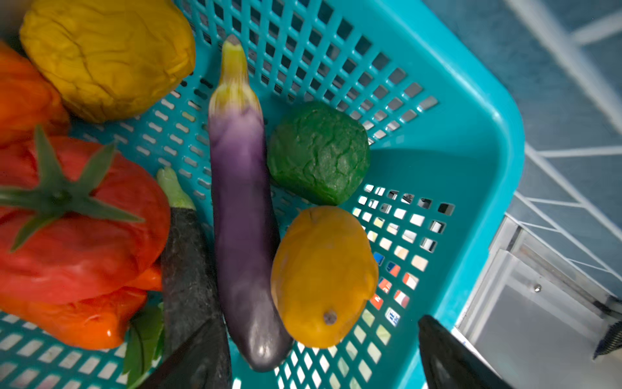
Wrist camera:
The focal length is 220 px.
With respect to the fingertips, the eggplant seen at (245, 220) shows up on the left side of the frame.
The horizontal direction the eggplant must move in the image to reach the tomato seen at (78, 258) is left.
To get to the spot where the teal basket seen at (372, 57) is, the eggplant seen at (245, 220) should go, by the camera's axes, 7.3 centimetres right, 7.6 centimetres up and 3.6 centimetres back.
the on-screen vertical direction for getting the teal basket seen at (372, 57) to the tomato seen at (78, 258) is down
